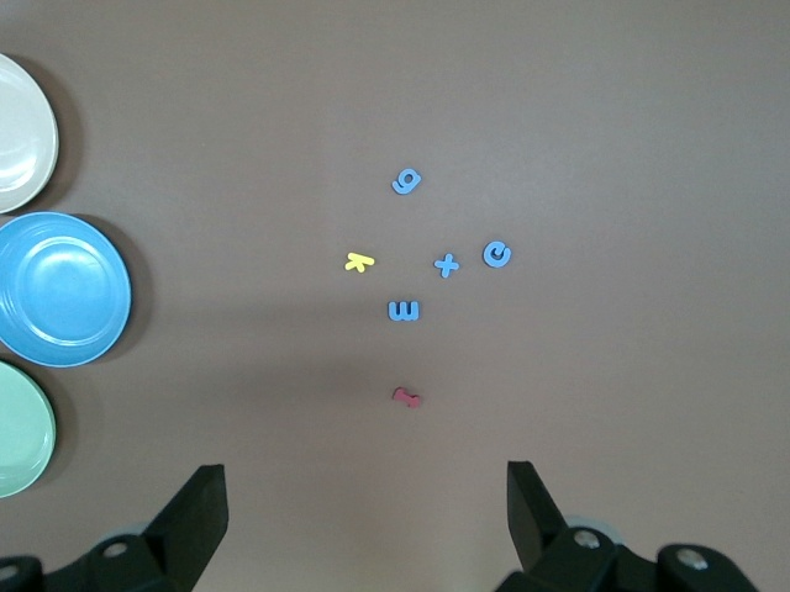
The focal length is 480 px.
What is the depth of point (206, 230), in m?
0.604
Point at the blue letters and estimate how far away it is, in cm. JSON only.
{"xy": [405, 311], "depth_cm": 60.0}
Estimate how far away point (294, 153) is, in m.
0.586
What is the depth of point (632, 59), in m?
0.552
